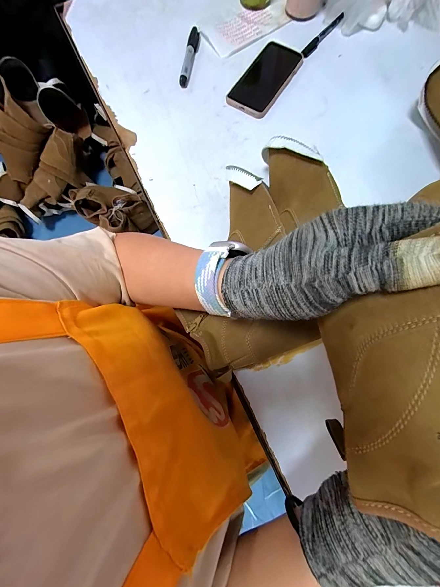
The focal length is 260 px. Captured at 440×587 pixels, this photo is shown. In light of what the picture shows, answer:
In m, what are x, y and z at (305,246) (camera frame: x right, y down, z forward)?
(0.051, -0.028, 0.152)

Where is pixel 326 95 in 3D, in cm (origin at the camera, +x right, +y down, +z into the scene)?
(20.0, -37.1, 48.0)

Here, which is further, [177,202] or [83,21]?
[83,21]

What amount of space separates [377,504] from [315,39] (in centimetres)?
72.7

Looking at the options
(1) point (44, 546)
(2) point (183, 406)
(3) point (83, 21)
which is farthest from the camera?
(3) point (83, 21)

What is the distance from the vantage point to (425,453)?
13.0 cm

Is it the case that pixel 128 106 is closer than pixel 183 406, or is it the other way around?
pixel 183 406

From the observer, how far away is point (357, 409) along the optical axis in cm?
16.2

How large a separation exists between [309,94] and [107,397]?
0.59m

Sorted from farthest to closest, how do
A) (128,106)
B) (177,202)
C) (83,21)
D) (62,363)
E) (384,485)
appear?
1. (83,21)
2. (128,106)
3. (177,202)
4. (62,363)
5. (384,485)

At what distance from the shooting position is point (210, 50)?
51.0cm

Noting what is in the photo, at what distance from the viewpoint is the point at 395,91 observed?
0.48 meters

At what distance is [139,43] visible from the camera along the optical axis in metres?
0.51

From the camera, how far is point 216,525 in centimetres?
21.3

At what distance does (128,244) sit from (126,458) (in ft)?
0.68

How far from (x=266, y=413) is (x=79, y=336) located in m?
0.26

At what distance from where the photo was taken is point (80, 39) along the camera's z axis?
0.54m

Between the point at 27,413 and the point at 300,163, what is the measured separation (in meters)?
0.36

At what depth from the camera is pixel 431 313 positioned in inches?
5.18

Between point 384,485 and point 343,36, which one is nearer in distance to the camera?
point 384,485

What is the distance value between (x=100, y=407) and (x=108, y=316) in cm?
9.1

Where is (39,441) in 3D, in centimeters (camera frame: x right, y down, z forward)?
(-10.3, 8.4, 14.6)

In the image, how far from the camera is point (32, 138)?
1095mm
